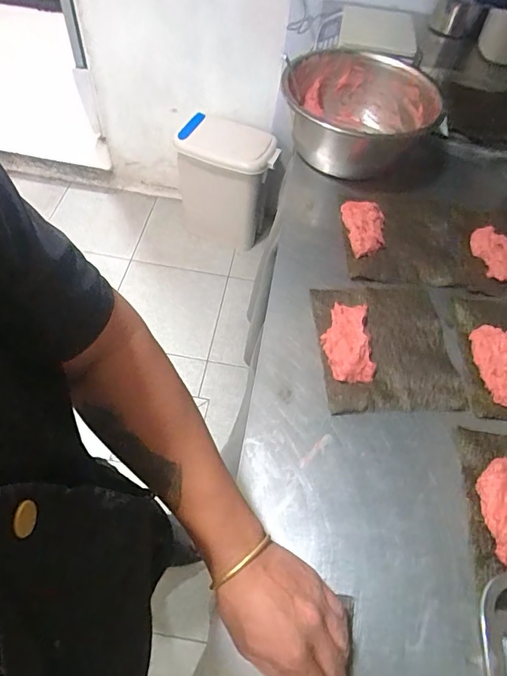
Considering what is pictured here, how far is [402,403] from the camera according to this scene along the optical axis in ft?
1.89

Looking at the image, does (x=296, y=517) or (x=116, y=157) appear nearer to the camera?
(x=296, y=517)

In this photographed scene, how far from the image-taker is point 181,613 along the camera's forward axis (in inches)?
42.74

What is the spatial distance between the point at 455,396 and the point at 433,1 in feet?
3.79

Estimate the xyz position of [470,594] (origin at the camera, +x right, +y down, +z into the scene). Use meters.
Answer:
(0.223, 0.263, 0.453)

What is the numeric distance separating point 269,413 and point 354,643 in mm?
250

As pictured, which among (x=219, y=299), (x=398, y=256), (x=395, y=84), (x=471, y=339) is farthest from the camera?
(x=219, y=299)

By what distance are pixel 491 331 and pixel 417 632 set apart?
398mm

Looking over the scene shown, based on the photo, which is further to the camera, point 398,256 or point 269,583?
point 398,256

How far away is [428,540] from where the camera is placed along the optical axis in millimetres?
484

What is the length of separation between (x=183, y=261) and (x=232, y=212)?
30.2cm

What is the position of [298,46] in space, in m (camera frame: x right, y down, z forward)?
(0.131, -0.854, 1.294)

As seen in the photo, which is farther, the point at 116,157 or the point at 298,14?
the point at 116,157

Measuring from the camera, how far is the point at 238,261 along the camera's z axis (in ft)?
5.91

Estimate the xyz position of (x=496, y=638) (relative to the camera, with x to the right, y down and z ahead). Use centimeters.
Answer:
(23.8, 29.4, 43.2)

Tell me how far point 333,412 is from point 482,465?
0.616 ft

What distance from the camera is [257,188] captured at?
64.48 inches

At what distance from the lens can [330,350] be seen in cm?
60.4

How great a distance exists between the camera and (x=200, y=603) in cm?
110.2

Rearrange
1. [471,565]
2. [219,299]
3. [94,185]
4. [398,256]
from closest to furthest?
[471,565] → [398,256] → [219,299] → [94,185]

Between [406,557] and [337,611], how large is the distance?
4.59 inches

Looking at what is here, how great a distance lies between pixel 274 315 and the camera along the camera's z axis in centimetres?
63.4

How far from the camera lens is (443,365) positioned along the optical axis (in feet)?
1.97
